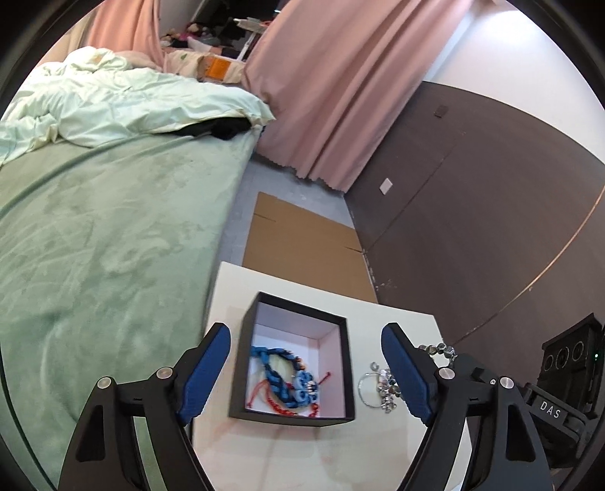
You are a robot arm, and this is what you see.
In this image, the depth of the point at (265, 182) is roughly 138 cm.
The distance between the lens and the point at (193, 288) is 25 cm.
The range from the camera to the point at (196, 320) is 23 cm.
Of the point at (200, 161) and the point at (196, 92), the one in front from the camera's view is the point at (200, 161).
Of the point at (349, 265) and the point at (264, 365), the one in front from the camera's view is the point at (264, 365).
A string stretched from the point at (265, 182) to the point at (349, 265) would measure 73 cm.
